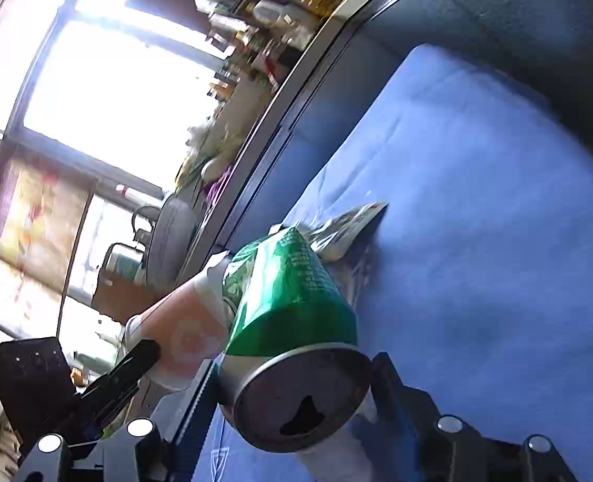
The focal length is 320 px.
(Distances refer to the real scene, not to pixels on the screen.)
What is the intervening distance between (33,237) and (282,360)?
76.52 inches

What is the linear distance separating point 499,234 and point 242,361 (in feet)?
0.484

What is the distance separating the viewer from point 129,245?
58.66 inches

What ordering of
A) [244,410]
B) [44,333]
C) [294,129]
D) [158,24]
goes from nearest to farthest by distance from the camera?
1. [244,410]
2. [294,129]
3. [158,24]
4. [44,333]

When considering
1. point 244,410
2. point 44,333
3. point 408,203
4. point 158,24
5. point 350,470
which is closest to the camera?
point 244,410

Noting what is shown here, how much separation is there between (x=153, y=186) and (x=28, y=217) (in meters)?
0.790

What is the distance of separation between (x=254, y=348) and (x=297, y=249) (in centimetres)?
5.1

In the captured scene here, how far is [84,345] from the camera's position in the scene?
1626 millimetres

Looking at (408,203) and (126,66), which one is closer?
(408,203)

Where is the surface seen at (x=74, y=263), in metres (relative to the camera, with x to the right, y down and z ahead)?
(-1.248, 0.088, 1.521)

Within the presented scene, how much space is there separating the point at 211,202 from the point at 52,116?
3.799 ft

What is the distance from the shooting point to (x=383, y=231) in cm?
26.4

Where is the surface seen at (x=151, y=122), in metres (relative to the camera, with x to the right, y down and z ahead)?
(-0.682, -0.584, 1.375)

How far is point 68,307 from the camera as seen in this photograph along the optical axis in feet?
5.077

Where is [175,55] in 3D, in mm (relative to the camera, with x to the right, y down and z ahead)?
(-549, -879, 1257)

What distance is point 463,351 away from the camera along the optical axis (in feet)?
0.498

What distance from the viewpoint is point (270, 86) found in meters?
1.235

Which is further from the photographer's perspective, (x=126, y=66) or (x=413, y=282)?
(x=126, y=66)

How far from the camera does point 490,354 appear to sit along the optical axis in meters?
0.135

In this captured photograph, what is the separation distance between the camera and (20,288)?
1424mm

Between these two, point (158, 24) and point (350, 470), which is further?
point (158, 24)

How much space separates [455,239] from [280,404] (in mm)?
146

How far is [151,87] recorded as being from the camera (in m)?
1.310
